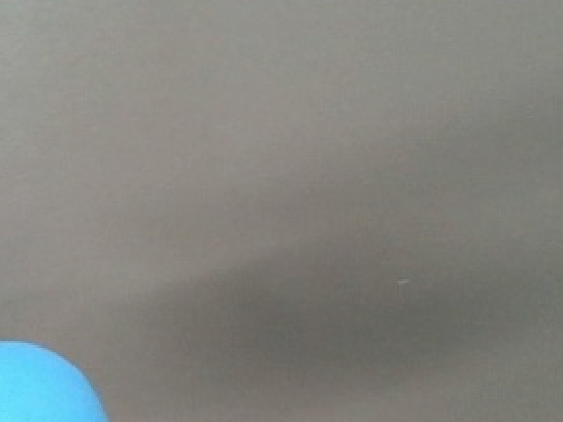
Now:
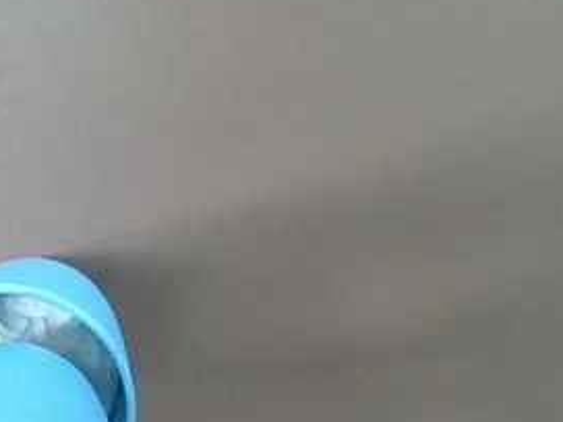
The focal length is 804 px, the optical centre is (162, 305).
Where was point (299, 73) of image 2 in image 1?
[77, 188]
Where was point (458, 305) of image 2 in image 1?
[220, 370]
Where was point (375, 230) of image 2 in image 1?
[147, 311]
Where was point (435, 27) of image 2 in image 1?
[187, 152]
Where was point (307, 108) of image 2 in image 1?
[85, 215]
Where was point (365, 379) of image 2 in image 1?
out of view
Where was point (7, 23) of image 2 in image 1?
out of view
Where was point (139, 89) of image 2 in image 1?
out of view
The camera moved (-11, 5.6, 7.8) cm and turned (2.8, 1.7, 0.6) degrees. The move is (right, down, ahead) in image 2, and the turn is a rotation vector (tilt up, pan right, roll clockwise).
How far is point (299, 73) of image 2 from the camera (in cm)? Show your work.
In image 1: (77, 188)
Lens distortion: small
With the camera's turn undone = (77, 188) rotated by (-2.8, -1.7, -0.6) degrees = (52, 229)
Shift in x = 52 - 299 = -247 px
Pixels from centre = 52 - 162 = -110 px
Depth = (focal length * move right - pixels from centre * move ahead) / shift = (804 * (-11) - (-110) * 7.8) / (-247) = (-8844 - (-858)) / (-247) = -7986 / (-247) = 32.3 cm
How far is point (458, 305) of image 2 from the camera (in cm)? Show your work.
In image 1: (220, 370)
Lens distortion: small
With the camera's turn undone = (220, 370) rotated by (-2.8, -1.7, -0.6) degrees = (197, 409)
Shift in x = 197 - 458 = -261 px
Pixels from centre = 197 - 162 = 35 px
Depth = (focal length * move right - pixels from centre * move ahead) / shift = (804 * (-11) - 35 * 7.8) / (-261) = (-8844 - 273) / (-261) = -9117 / (-261) = 34.9 cm
